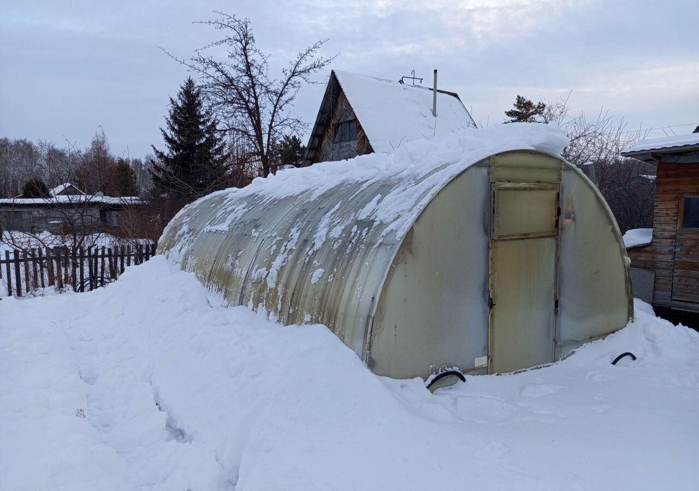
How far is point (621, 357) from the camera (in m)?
5.371
